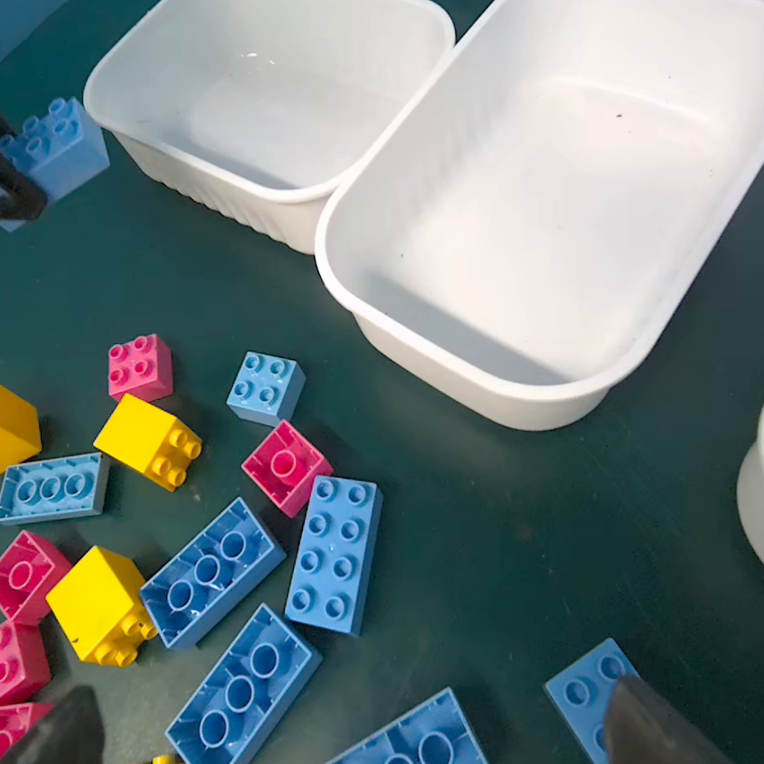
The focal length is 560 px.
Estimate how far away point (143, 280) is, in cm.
39.5
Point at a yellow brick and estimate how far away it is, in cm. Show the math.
Location: (145, 439)
Endpoints: (110, 418), (189, 463)
Size in the image = sqrt((189 - 110)**2 + (463 - 418)**2) = 91 px
True size ~ 4.9 cm
Depth = focal length * true size / size in the image = 560 * 4.9 / 91 = 30.2 cm
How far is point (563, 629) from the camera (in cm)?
24.0
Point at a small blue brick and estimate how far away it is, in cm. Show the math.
Location: (229, 558)
Endpoints: (182, 549), (235, 605)
Size in the image = sqrt((235 - 182)**2 + (605 - 549)**2) = 77 px
True size ~ 3.8 cm
Depth = focal length * true size / size in the image = 560 * 3.8 / 77 = 27.6 cm
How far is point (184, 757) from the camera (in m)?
0.231
